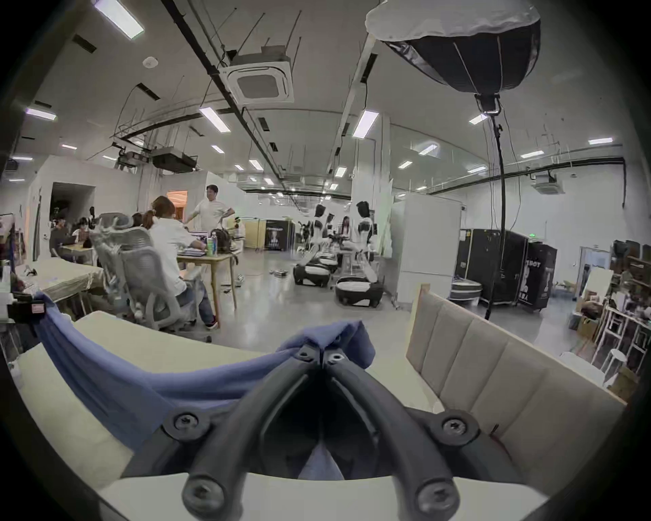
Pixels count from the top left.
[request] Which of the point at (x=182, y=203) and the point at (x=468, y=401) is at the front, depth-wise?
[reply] The point at (x=468, y=401).
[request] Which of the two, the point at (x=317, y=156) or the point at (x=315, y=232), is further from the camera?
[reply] The point at (x=317, y=156).
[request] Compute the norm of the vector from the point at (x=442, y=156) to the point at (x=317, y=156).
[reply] Approximately 5.06 m.
